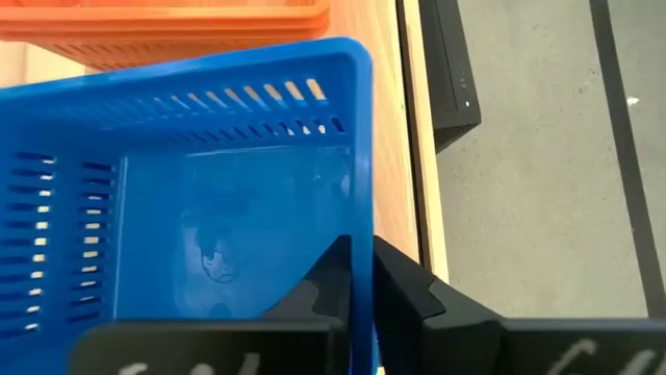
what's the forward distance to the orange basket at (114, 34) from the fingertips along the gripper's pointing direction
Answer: 7.1 cm.
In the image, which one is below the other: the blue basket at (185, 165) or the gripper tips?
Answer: The gripper tips.
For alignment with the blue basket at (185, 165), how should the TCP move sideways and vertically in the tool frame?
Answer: 9.0 cm left and 0.4 cm up.
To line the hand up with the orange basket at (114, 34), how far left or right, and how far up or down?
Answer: 10.9 cm left and 6.9 cm up.
